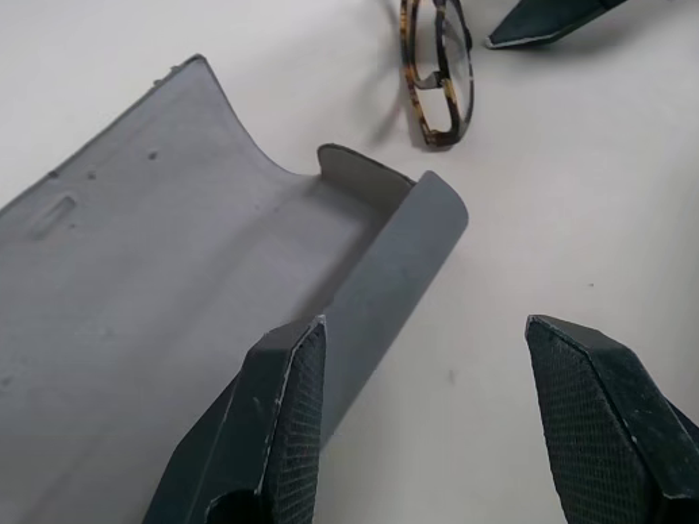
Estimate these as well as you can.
**Give me the range from the camera to the spot at [0, 515].
[a] 14.4cm
[b] 23.8cm**
a

**Find the distance between the spot at [415, 66] and the camera.
[a] 53.1cm
[b] 36.0cm
[c] 24.5cm
[d] 78.3cm**
c

**Estimate the camera's range to the spot at [555, 361].
[a] 19.2cm
[b] 4.0cm
[c] 8.8cm
[d] 1.8cm**
c

**Tell me how far into the scene the spot at [135, 151] sits, measured from the camera.
[a] 72.3cm
[b] 17.6cm
[c] 35.6cm
[d] 146.7cm**
b

**Who is nearer to the camera, the spot at [64, 517] or the spot at [503, 72]?
[a] the spot at [503, 72]
[b] the spot at [64, 517]**
b

**So is the spot at [7, 363] further from the camera than 7.7cm, would you say?
[a] No
[b] Yes**
b

**I want to know how far the spot at [64, 517] is from the spot at [0, 515].**
1.7cm

